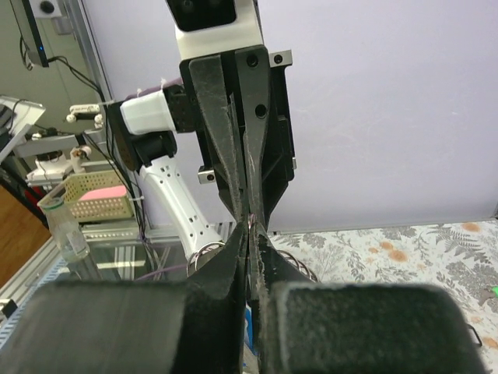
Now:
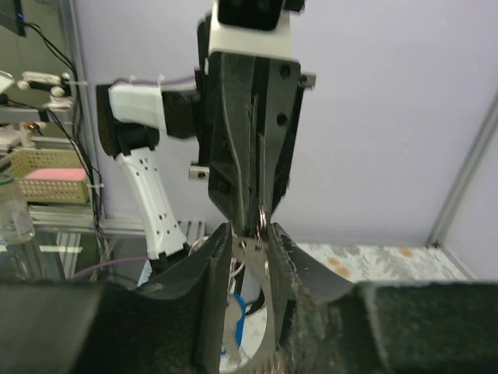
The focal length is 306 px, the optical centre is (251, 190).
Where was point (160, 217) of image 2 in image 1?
[191, 220]
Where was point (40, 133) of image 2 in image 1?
[87, 159]
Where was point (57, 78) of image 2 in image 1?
[97, 106]
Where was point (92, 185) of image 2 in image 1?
[134, 199]
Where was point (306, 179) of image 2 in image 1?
[344, 162]
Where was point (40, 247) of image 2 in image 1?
[98, 264]
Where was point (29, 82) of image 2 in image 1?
[75, 114]
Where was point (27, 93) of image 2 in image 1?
[74, 124]
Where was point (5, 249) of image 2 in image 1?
[66, 269]
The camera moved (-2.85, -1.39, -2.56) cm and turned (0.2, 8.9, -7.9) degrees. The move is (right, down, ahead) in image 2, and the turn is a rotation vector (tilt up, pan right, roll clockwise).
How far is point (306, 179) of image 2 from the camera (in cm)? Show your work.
Same point in image 1: (344, 162)
Lens distortion: small
Without the rotation = (344, 162) rotated by (-0.2, -8.9, 7.9) degrees = (297, 173)
Shift in x = 297 − 306 = -9 px, too small to triangulate
Depth by eye ≈ 85.1 cm
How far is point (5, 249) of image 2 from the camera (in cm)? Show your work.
Same point in image 1: (66, 269)
Lens distortion: small
Without the rotation = (66, 269) rotated by (-0.2, -8.9, 7.9) degrees = (-17, 247)
Shift in x = -17 − 5 = -22 px
Pixels from centre = -17 − 251 = -268 px
Depth = (focal length × move right − pixels from centre × move ahead) ÷ shift = (306 × (-2.85) − (-268) × (-2.56)) ÷ (-22) = (-872.1 − 686.08) ÷ (-22) = -1558.18 ÷ (-22) = 70.8 cm
